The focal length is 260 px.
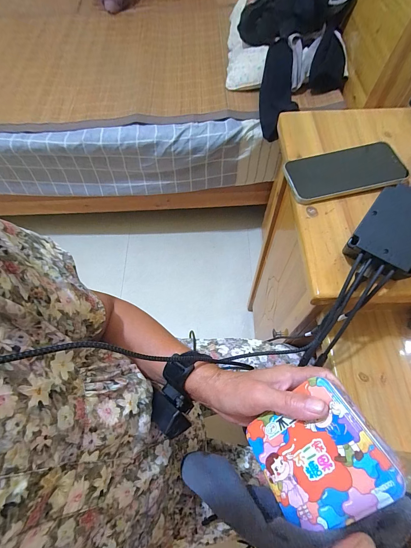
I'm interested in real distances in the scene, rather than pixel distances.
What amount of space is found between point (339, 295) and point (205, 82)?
44.93 inches

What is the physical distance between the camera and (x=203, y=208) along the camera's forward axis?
4.066ft

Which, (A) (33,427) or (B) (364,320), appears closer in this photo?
(A) (33,427)

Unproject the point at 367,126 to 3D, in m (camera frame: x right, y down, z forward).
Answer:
(0.260, -0.227, 0.439)

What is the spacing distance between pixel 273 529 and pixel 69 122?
1.15 metres

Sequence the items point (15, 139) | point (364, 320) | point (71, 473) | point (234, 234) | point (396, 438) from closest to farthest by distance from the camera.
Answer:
point (71, 473)
point (396, 438)
point (364, 320)
point (15, 139)
point (234, 234)

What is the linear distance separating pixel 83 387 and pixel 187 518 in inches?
13.17

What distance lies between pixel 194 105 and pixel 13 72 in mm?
718

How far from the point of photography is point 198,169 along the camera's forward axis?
1030mm

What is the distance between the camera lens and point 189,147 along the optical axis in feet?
3.12

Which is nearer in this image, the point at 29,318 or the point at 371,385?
the point at 29,318

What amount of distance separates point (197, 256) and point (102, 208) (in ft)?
1.53

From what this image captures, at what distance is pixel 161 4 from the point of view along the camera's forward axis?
1.46 m

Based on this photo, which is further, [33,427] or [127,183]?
[127,183]

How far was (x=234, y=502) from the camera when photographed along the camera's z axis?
0.24 metres

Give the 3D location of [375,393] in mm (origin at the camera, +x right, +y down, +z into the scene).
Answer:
(233, 166, 332)

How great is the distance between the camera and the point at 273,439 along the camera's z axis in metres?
0.23

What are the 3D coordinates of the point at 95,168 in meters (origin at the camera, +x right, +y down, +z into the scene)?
(-0.388, -0.362, 1.011)

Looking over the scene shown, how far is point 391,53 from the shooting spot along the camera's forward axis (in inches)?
31.74

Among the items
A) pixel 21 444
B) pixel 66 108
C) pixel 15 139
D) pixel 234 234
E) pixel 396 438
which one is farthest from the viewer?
pixel 234 234

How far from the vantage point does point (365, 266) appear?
0.951 feet

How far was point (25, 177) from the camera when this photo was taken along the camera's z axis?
1.04 m

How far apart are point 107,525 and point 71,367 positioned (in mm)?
162
